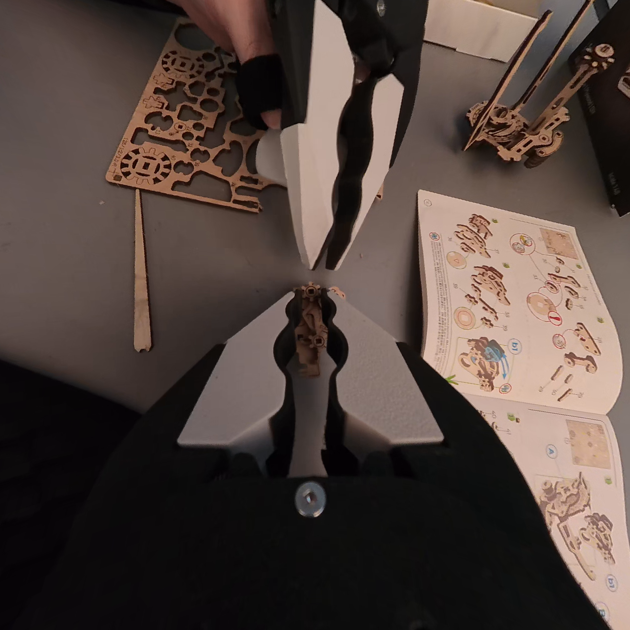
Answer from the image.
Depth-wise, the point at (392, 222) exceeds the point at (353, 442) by 127mm.
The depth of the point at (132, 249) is 162mm.
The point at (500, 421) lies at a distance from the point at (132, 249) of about 253mm.
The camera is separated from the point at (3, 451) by 112mm.
